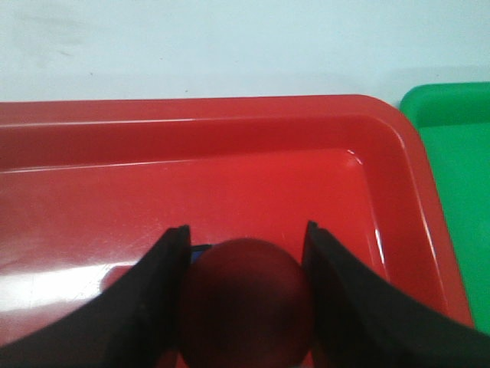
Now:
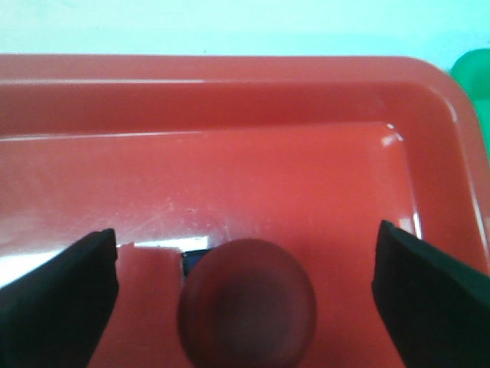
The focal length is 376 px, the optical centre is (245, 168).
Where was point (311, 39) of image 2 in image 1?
[280, 77]
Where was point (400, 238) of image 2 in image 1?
on the gripper
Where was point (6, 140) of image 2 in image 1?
[13, 171]
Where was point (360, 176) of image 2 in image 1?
[325, 196]
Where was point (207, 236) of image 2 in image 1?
hidden
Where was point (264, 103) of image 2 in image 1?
[239, 134]
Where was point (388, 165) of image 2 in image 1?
[350, 185]
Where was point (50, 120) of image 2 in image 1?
[53, 153]
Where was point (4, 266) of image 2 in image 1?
[11, 282]
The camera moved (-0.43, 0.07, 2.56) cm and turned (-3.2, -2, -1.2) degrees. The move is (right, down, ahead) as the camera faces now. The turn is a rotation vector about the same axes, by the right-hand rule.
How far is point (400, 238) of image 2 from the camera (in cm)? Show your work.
Same point in image 1: it moves with the camera, so can't triangulate
Estimated depth ≈ 10.4 cm
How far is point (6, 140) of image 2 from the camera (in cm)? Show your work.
Same point in image 1: (13, 171)
Lens distortion: small
Corrected for the turn = (13, 171) rotated by (3.2, 2, 1.2) degrees = (31, 146)
Disparity in x = 31 − 6 = 25 px
Pixels from centre = 31 − 245 = -214 px
Depth = (focal length × move right − pixels from centre × move ahead) / disparity = (376 × (-0.43) − (-214) × 2.56) / 25 = (-161.68 − (-547.84)) / 25 = 386.16 / 25 = 15.4 cm
